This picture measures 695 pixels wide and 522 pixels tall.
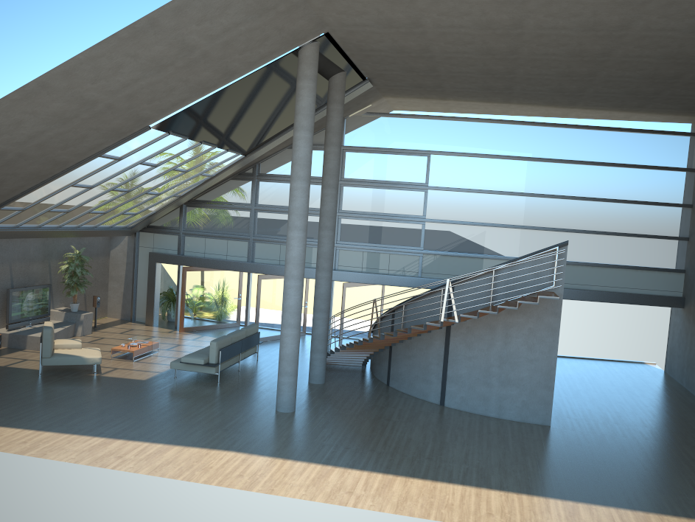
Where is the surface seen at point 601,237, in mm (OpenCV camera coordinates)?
(6987, -637, 17842)

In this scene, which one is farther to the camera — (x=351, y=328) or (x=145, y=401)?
(x=351, y=328)

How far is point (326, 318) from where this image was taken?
48.0 feet

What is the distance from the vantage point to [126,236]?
20931 mm

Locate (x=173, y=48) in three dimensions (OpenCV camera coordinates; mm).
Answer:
(-2649, -3239, 10038)

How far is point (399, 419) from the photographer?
12449mm

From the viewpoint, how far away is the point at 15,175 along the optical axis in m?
12.3

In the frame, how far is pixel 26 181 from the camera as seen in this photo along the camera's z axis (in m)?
12.8

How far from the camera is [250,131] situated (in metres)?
15.7

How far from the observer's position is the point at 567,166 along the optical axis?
17.7 m

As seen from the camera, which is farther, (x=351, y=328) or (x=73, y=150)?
(x=351, y=328)

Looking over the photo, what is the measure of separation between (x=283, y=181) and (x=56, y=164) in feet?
23.9

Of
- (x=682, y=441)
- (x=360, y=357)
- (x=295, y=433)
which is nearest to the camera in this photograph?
(x=295, y=433)

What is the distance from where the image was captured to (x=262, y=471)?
31.3 feet

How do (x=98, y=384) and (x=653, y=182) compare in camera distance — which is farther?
(x=653, y=182)

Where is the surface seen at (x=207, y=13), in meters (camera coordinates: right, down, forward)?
(-2.01, -3.55, 9.45)

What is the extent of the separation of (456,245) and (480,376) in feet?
18.6

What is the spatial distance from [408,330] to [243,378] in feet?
14.2

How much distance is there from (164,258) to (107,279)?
255 cm

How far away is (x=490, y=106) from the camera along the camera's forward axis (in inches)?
712

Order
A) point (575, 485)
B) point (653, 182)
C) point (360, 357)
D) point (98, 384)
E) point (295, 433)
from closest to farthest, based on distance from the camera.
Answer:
point (575, 485) → point (295, 433) → point (98, 384) → point (360, 357) → point (653, 182)

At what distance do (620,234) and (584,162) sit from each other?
7.19 feet

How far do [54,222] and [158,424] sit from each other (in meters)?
7.30
